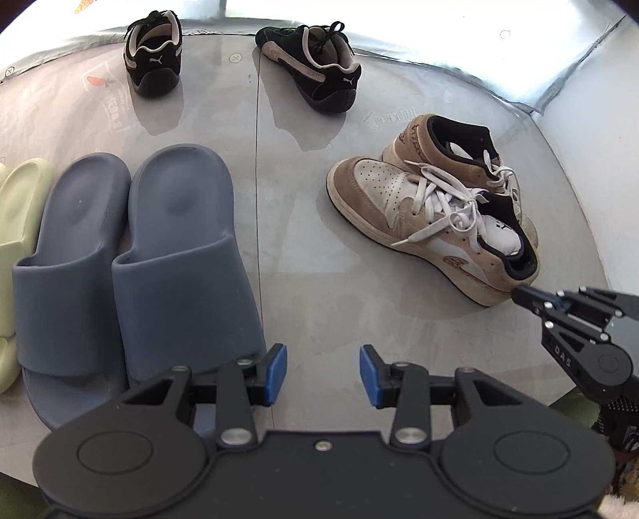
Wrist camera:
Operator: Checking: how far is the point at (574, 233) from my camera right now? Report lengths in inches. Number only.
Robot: 19.7
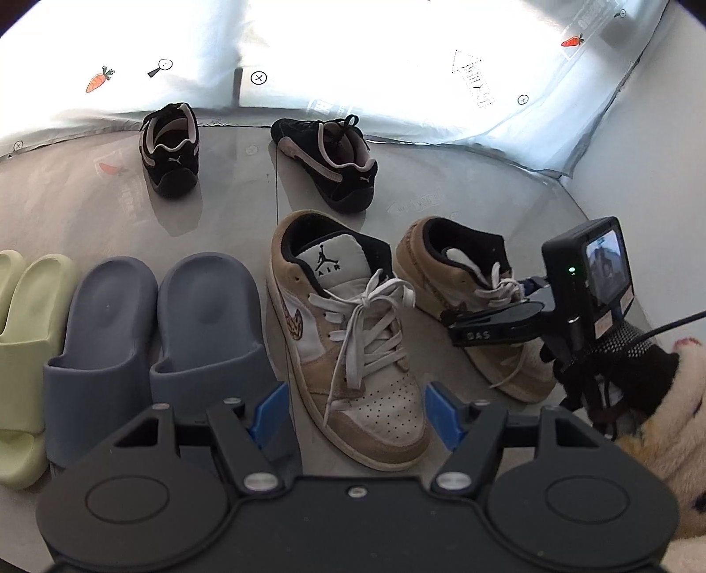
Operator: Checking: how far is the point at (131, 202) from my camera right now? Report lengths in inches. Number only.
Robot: 14.2
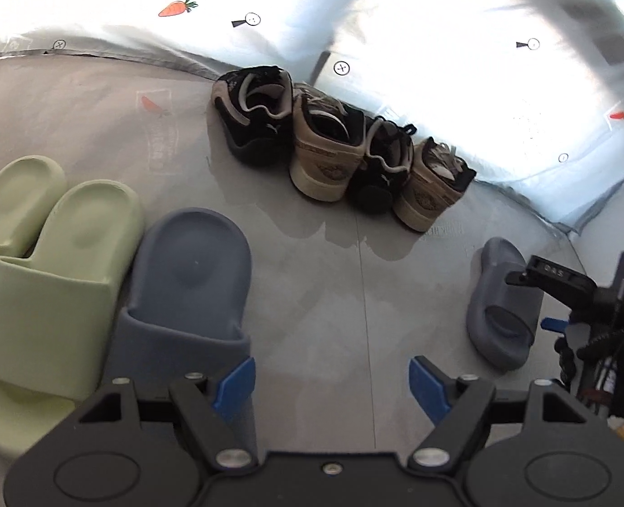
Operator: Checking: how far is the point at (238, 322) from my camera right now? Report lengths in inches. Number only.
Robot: 9.8
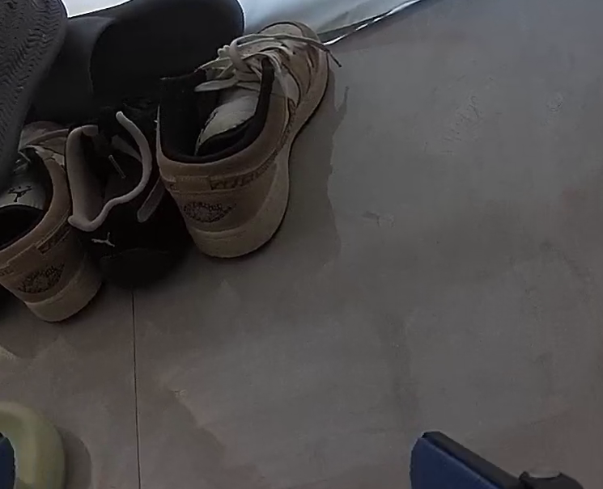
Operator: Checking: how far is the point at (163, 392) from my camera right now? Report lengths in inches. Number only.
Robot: 15.0
